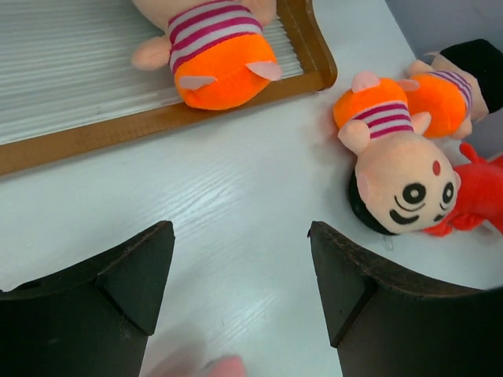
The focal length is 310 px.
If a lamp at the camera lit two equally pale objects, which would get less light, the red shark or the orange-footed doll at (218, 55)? the red shark
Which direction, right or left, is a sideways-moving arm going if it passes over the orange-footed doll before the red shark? right
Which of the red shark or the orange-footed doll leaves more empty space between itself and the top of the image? the red shark
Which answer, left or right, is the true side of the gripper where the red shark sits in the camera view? right
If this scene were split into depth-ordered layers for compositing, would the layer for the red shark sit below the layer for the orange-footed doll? yes
